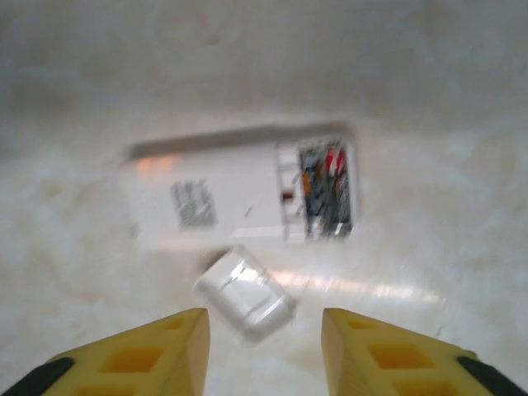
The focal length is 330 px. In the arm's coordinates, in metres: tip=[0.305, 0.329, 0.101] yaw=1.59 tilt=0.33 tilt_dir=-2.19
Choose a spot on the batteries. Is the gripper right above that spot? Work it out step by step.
Batteries: at (322, 186)
Going straight down, the gripper lands at: (305, 235)
Error right in the picture ≈ 0.007 m
Error up in the picture ≈ 0.025 m
Picture right, in the arm's axes = (cos(yaw), sin(yaw)) = (cos(1.59), sin(1.59)) = (-0.019, 1.000)
Picture up, in the arm's axes = (-sin(yaw), cos(yaw)) = (-1.000, -0.019)
Move = error right × picture right + error up × picture up = 0.007 × (-0.019, 1.000) + 0.025 × (-1.000, -0.019) = (-0.025, 0.007) m
Target = tip + move = (0.305, 0.329) + (-0.025, 0.007) = (0.280, 0.336) m
Length of the move = √((-0.025)² + 0.007²) = 0.026 m
Lined up (within 0.02 m)? 0.026 ≥ 0.02, so no
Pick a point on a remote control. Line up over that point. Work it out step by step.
Remote control: at (223, 194)
Going straight down, the gripper lands at: (305, 235)
Error right in the picture ≈ -0.042 m
Error up in the picture ≈ 0.020 m
Picture right, in the arm's axes = (cos(yaw), sin(yaw)) = (cos(1.59), sin(1.59)) = (-0.019, 1.000)
Picture up, in the arm's axes = (-sin(yaw), cos(yaw)) = (-1.000, -0.019)
Move = error right × picture right + error up × picture up = -0.042 × (-0.019, 1.000) + 0.020 × (-1.000, -0.019) = (-0.019, -0.042) m
Target = tip + move = (0.305, 0.329) + (-0.019, -0.042) = (0.286, 0.287) m
Length of the move = √((-0.019)² + (-0.042)²) = 0.046 m
Already lined up (within 0.02 m)? 0.046 ≥ 0.02, so no
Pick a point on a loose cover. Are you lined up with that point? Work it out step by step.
Loose cover: at (245, 294)
Going straight down, the gripper lands at: (305, 235)
Error right in the picture ≈ -0.037 m
Error up in the picture ≈ -0.047 m
Picture right, in the arm's axes = (cos(yaw), sin(yaw)) = (cos(1.59), sin(1.59)) = (-0.019, 1.000)
Picture up, in the arm's axes = (-sin(yaw), cos(yaw)) = (-1.000, -0.019)
Move = error right × picture right + error up × picture up = -0.037 × (-0.019, 1.000) + (-0.047) × (-1.000, -0.019) = (0.048, -0.036) m
Target = tip + move = (0.305, 0.329) + (0.048, -0.036) = (0.353, 0.293) m
Length of the move = √(0.048² + (-0.036)²) = 0.060 m
Lined up (within 0.02 m)? 0.060 ≥ 0.02, so no
